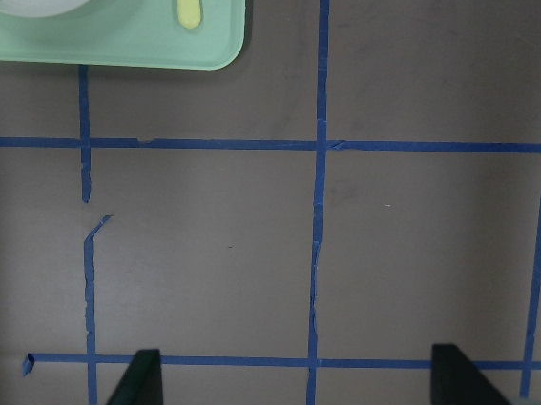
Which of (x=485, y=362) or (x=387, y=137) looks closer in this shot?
(x=387, y=137)

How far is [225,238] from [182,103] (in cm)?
14.8

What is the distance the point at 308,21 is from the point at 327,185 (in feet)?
0.547

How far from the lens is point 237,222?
0.470 m

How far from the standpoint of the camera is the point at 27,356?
1.586 ft

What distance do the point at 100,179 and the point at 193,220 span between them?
106mm

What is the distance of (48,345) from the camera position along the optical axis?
485 millimetres

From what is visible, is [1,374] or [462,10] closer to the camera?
[462,10]

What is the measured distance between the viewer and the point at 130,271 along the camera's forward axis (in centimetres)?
47.5

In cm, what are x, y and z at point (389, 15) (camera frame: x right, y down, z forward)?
(11.9, -18.7, 44.3)

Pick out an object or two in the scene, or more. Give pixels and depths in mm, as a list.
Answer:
- fork handle (187, 0): 435 mm

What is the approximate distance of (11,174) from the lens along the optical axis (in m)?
0.459

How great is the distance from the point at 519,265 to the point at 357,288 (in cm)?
17.5

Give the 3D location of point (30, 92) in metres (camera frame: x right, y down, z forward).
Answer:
(-0.248, -0.113, 0.448)

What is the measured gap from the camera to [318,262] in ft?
1.563

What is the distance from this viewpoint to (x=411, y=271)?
18.87 inches

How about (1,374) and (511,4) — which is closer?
(511,4)

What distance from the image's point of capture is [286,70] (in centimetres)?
44.9
